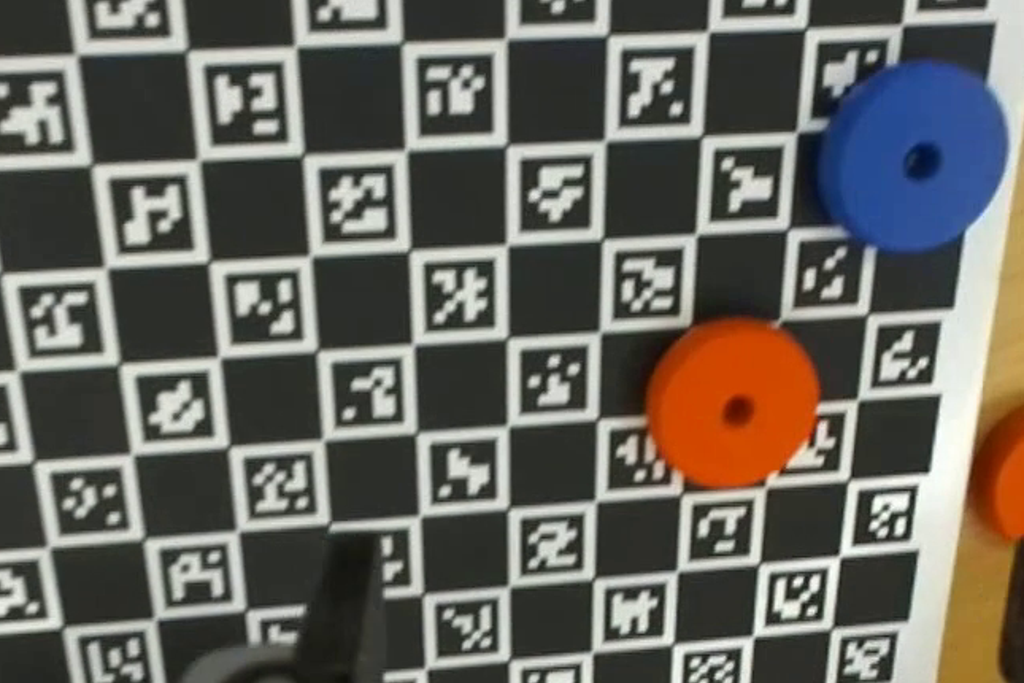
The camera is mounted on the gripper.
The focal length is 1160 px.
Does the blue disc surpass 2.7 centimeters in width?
yes

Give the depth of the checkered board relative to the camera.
In camera coordinates, the checkered board has a depth of 22.7 centimeters.

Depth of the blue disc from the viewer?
As far as I can tell, the blue disc is 24.0 centimeters from the camera.

